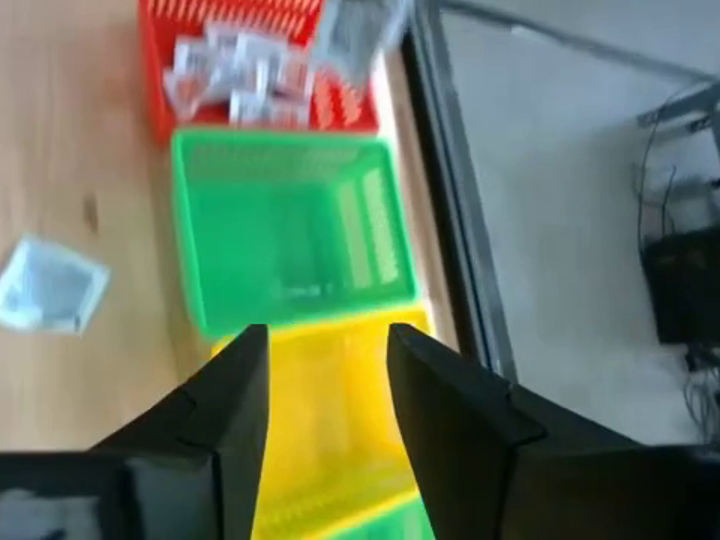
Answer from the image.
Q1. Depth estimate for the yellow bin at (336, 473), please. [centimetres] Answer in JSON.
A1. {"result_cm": 32.4}

